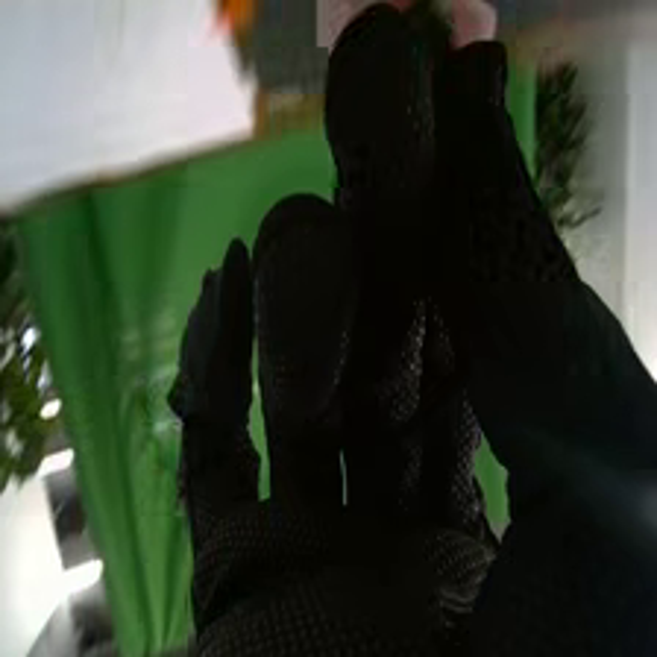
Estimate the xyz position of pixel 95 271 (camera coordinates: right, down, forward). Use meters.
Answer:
(-0.836, -0.109, 1.163)

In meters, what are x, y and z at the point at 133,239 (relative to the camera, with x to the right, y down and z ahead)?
(-0.706, -0.175, 1.174)

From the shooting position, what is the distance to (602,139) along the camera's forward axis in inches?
82.06

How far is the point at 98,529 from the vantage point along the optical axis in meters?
1.250

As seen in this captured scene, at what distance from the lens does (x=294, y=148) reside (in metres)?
1.240

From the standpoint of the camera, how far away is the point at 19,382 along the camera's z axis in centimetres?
211.4

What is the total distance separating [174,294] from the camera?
122.2cm

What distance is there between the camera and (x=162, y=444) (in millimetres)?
1278

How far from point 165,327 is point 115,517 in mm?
464

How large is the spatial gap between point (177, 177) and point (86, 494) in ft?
2.457

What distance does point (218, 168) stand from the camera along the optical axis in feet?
3.928

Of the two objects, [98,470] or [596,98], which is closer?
[98,470]

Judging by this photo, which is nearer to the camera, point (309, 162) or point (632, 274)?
point (309, 162)

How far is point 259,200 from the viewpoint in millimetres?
1241

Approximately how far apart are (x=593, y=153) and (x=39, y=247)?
2.908 m

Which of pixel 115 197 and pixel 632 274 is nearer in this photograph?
pixel 115 197

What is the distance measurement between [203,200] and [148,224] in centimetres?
19.9
